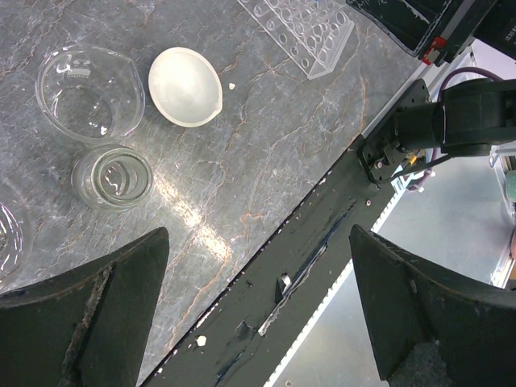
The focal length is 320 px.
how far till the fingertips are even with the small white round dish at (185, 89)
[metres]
0.166 m
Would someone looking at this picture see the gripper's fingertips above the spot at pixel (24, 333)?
yes
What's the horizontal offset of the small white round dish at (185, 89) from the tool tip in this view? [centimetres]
left: 6.5 cm
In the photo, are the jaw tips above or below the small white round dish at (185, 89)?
below
